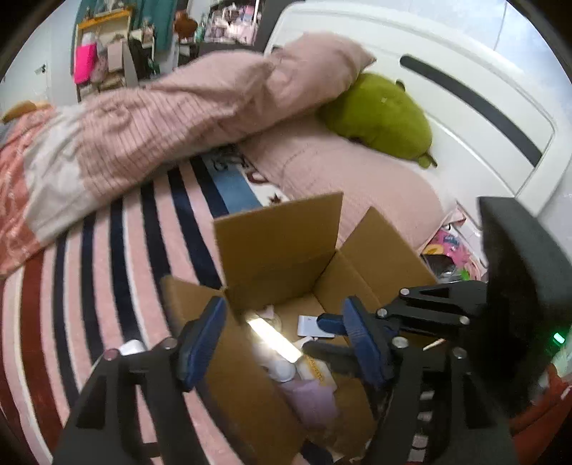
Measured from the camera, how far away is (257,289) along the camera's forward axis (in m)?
0.229

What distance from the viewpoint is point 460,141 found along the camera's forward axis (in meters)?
0.421

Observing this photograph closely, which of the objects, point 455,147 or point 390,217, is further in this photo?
point 455,147

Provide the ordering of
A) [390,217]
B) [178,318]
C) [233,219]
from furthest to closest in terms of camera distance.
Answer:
[390,217] → [233,219] → [178,318]

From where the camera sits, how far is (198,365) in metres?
0.075

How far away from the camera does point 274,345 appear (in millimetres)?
242

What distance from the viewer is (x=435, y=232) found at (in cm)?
39.9

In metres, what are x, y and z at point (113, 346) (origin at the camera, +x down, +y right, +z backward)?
(0.140, -0.230, -0.199)

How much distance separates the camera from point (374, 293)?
0.218 metres

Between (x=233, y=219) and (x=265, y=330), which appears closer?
(x=233, y=219)

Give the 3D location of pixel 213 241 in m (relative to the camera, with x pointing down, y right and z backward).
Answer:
(-0.001, -0.117, -0.348)

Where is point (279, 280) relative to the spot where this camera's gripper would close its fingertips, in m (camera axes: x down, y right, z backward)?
(0.008, -0.006, -0.108)

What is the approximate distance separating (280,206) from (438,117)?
0.625m

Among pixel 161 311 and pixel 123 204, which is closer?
pixel 161 311

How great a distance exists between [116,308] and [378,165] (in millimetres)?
576

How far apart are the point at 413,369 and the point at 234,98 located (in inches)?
17.00

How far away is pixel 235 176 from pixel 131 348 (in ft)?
1.285

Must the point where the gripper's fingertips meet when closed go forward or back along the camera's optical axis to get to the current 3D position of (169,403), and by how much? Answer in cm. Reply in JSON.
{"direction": "back", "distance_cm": 8.5}

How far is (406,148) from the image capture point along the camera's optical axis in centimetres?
45.8

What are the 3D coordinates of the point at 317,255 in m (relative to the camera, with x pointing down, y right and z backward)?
(0.015, 0.035, -0.238)

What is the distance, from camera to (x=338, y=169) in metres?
0.420

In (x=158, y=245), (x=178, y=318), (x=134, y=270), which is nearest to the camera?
(x=178, y=318)

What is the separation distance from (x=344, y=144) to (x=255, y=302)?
457mm

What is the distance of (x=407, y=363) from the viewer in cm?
6.4

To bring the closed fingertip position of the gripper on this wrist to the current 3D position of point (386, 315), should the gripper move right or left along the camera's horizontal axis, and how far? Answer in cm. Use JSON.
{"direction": "right", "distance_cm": 7.3}

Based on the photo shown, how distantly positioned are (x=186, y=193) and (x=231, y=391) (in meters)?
0.389

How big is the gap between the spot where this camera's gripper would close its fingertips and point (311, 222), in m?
0.096
